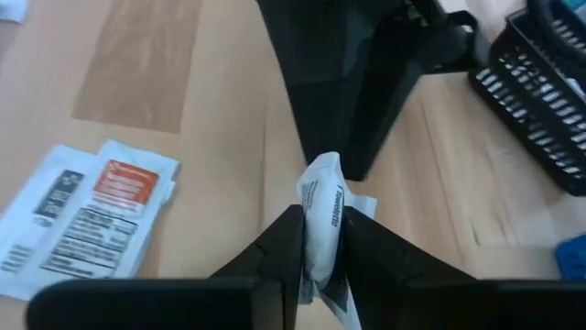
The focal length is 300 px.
Query: what's the real distance the surface at (10, 157) to the small white crumpled packet at (322, 215)
(in cm)
Result: Approx. 12.2cm.
Query: How far from the camera would you say the small white crumpled packet at (322, 215) is? (in cm)
Result: Approx. 9.5cm.
Query: what is distance between the surface at (124, 188) and the surface at (273, 119)
(in cm)
Result: Approx. 8.0cm.
Query: How far off is the surface at (244, 92) from whoever took this picture? (in cm)
Result: Approx. 16.5cm.
Query: How big is the depth gap between the surface at (465, 95) and the surface at (197, 191)? (in cm)
Result: Approx. 10.4cm.
